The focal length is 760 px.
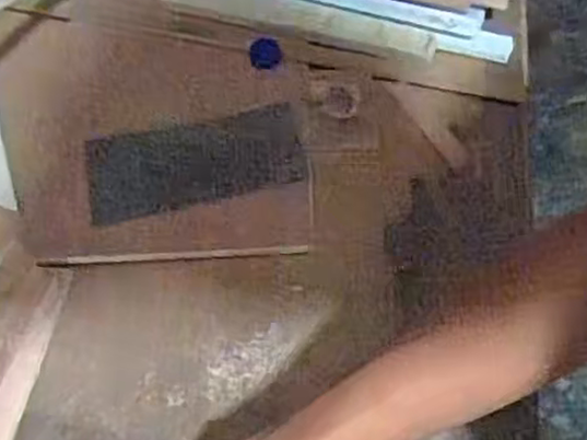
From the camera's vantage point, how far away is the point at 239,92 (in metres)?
0.781

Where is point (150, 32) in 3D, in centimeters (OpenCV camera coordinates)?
(-15.4, -20.3, 84.3)

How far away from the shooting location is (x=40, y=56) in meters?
0.874

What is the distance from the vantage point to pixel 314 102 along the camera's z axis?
2.421ft

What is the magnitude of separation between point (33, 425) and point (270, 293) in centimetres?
20.3

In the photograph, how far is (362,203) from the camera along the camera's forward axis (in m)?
0.667

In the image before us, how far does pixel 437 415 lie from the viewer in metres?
0.406

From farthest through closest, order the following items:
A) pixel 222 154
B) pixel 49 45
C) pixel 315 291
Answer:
pixel 49 45
pixel 222 154
pixel 315 291

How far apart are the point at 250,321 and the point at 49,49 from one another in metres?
0.440

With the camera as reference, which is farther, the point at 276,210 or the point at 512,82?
the point at 512,82

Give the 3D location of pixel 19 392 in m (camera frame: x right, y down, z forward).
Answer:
(-0.204, 0.129, 0.583)

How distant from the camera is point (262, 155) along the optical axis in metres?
0.695

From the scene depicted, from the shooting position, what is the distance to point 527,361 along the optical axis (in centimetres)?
39.5

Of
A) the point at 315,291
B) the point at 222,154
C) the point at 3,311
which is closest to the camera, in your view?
the point at 3,311

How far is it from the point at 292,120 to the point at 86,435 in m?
0.331

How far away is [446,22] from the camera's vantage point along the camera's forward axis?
0.762 meters

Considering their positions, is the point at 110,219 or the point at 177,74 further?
the point at 177,74

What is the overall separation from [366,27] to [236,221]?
0.255m

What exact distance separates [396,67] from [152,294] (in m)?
0.329

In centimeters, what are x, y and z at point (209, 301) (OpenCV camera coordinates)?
(-6.9, 6.7, 63.2)

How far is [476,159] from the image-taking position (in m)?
0.692

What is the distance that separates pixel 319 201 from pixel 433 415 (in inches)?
11.51

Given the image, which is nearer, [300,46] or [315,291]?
[315,291]
